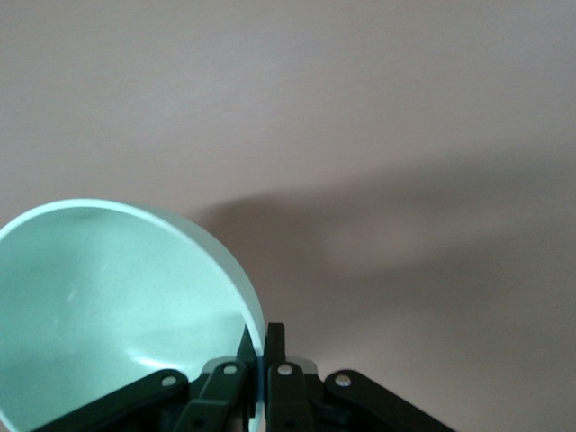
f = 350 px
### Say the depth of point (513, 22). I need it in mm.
210mm

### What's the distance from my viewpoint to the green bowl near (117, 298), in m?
0.182m

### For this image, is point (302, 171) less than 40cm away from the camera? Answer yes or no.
Yes

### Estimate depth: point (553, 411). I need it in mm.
261mm

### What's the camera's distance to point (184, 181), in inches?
9.9in

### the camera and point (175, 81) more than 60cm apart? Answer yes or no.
No

